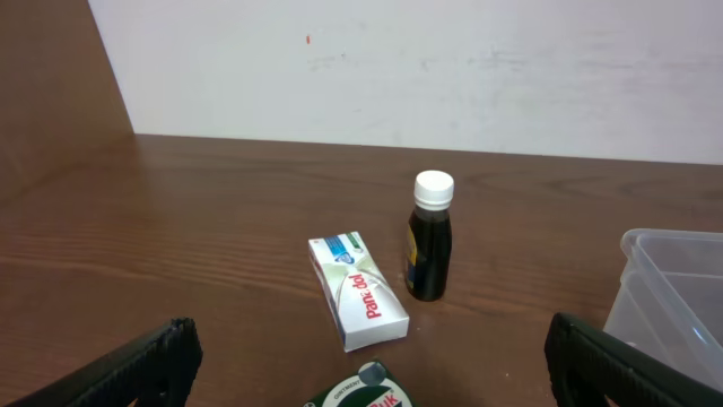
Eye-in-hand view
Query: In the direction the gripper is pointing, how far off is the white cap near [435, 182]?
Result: 18.5 centimeters along the approach axis.
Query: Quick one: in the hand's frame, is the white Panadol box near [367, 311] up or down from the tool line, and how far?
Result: The gripper should go 12.2 centimeters down.
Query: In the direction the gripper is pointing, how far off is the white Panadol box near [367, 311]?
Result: 14.2 centimeters along the approach axis.
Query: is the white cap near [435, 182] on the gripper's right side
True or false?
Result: True
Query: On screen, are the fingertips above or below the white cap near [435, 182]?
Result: The fingertips appear below the white cap near [435, 182] in the photo.
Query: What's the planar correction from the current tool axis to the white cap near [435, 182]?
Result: Go 5.3 centimeters right and 3.5 centimeters down.
